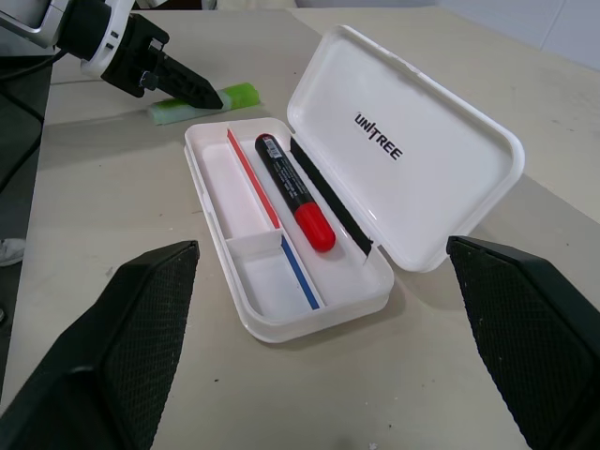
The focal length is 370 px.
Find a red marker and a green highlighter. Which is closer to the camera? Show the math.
Red marker: pixel (307, 213), depth ~ 23.5 cm
Green highlighter: pixel (240, 96), depth ~ 37.9 cm
Comparison: 23.5 < 37.9
Closer: red marker
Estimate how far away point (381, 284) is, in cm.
21.1
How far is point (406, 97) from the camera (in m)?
0.23
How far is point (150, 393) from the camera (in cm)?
6.9
